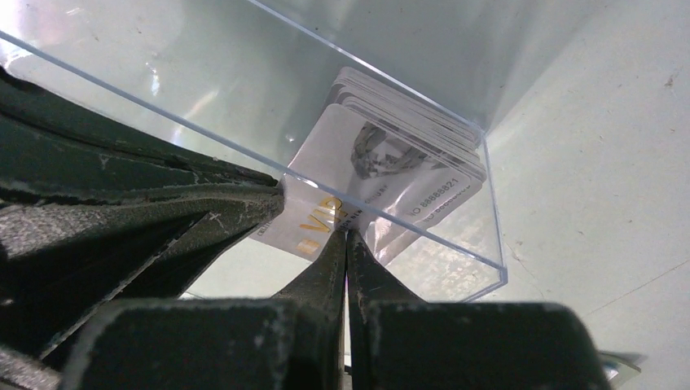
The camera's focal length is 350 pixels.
(1) At what distance from the camera does point column 173, row 287 appear?
Solution: Point column 173, row 287 lies at roughly 10.8 centimeters from the camera.
(2) At what distance from the camera does point column 75, row 32 appear?
Solution: Point column 75, row 32 lies at roughly 13.5 centimeters from the camera.
(3) At what distance from the camera does point column 212, row 99 appear?
Solution: Point column 212, row 99 lies at roughly 14.6 centimeters from the camera.
(4) At what distance from the camera does point column 259, row 131 appear?
Solution: Point column 259, row 131 lies at roughly 15.3 centimeters from the camera.
(5) At what distance from the camera does point column 217, row 123 appear?
Solution: Point column 217, row 123 lies at roughly 15.5 centimeters from the camera.
(6) At what distance from the camera does point column 351, row 111 appear?
Solution: Point column 351, row 111 lies at roughly 10.7 centimeters from the camera.
(7) Would you say point column 362, row 50 sits under 20 centimeters away from the camera? (Y/N)
Solution: Y.
